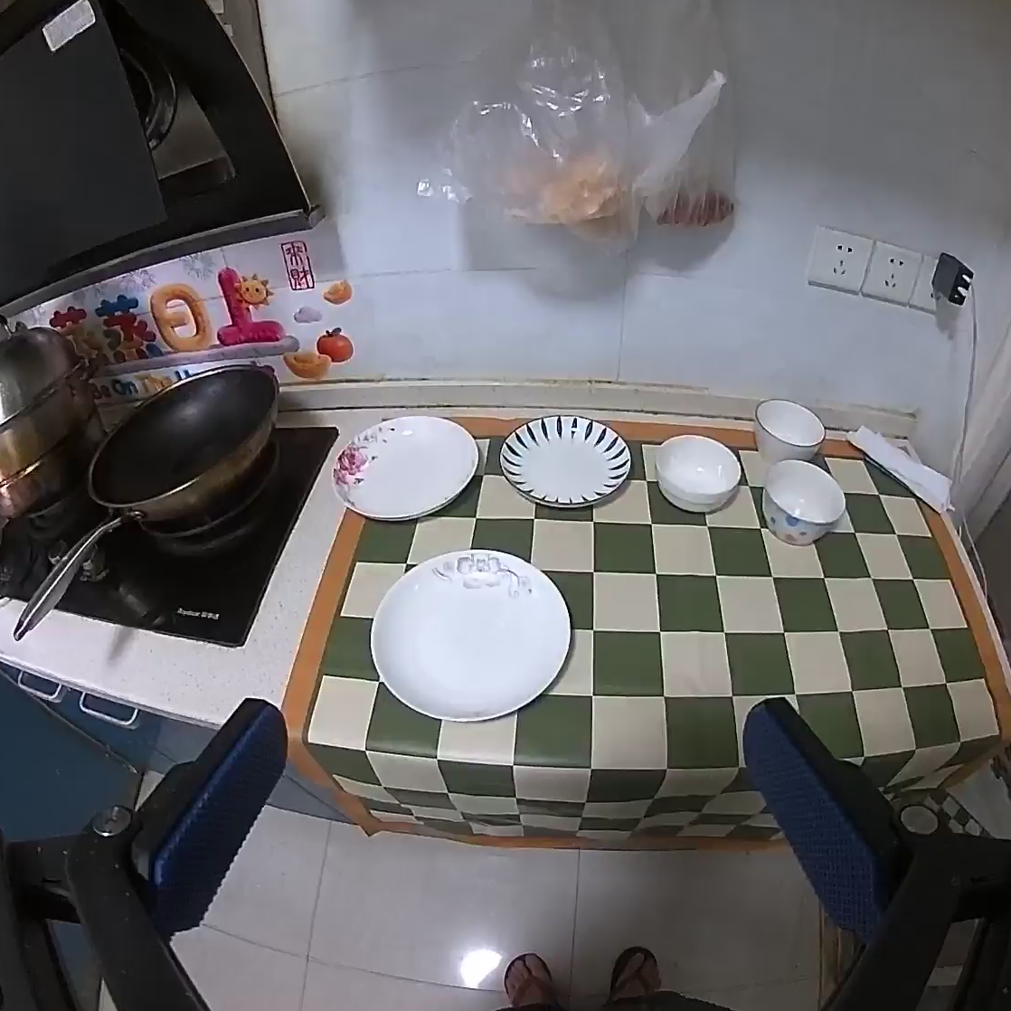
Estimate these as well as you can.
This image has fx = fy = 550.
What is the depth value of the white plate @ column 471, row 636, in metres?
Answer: 0.589m or so.
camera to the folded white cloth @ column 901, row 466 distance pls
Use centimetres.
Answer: I'd estimate 71.0cm.
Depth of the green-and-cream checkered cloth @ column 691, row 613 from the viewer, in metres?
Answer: It's roughly 0.594m from the lens.
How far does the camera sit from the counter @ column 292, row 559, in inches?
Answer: Maybe 26.5in.
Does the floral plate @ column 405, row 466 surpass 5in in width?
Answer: yes
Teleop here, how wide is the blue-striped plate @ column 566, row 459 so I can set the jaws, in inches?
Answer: I'd put it at 7.1in.
